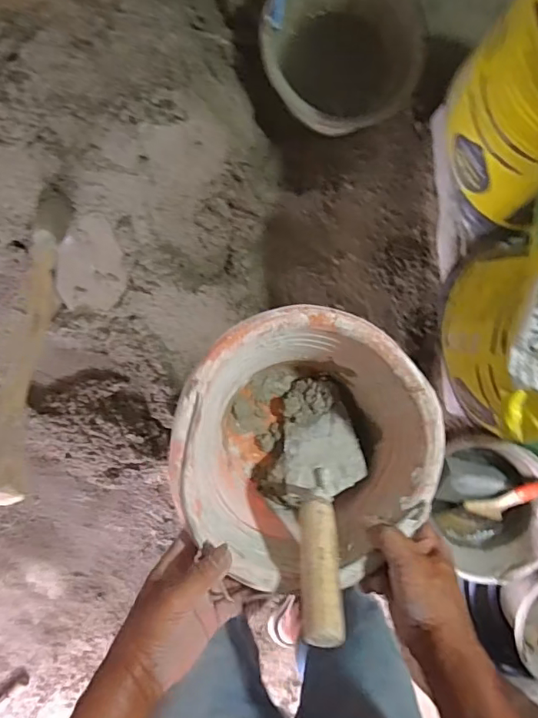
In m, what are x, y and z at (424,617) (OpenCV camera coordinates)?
(0.128, 0.213, 0.427)

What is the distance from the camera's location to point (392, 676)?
58.2cm

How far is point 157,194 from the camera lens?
1003 mm

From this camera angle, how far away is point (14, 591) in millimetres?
1111

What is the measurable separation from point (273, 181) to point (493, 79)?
42.7 centimetres

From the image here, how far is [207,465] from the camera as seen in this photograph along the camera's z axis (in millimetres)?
525

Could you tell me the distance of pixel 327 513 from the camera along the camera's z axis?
497 mm

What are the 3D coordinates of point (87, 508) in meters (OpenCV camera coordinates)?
(-0.380, 0.312, 1.083)

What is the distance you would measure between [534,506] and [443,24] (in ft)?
3.14

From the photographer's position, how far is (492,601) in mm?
1077

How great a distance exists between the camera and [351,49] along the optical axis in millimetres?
978

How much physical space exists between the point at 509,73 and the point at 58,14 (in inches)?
30.44

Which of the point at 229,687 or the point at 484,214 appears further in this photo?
the point at 484,214

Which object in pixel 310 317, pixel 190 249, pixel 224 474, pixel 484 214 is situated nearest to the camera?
pixel 310 317

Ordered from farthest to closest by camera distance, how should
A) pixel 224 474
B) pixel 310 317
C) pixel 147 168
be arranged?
pixel 147 168
pixel 224 474
pixel 310 317

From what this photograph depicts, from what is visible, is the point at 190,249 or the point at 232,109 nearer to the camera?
the point at 232,109

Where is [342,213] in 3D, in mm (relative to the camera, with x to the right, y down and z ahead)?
(152, -301, 1070)

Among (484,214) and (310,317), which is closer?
(310,317)

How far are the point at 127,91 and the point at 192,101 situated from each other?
11.2cm

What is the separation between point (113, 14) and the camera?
93.1cm

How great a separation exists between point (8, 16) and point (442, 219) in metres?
0.92

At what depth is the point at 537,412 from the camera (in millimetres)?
536

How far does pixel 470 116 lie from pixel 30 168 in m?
0.77
